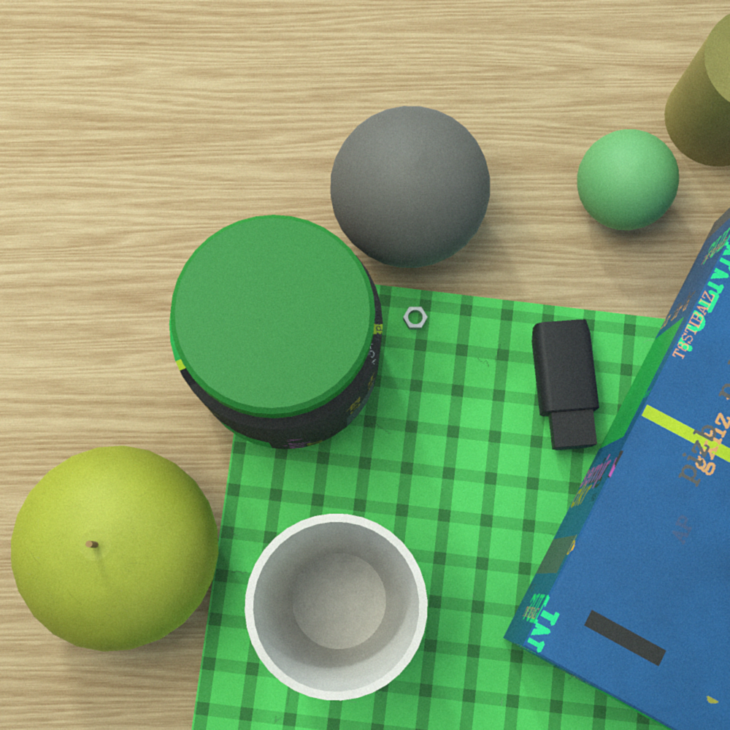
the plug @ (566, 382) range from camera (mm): 496
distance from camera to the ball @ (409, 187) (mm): 459
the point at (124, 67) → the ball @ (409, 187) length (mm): 174
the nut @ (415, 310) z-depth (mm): 514
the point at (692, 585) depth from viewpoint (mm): 438
